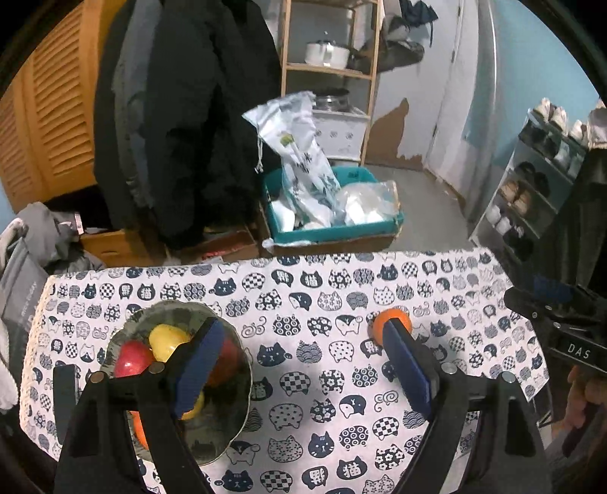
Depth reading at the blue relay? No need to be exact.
I can't see the blue relay here.
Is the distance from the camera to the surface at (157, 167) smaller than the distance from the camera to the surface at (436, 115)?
Yes.
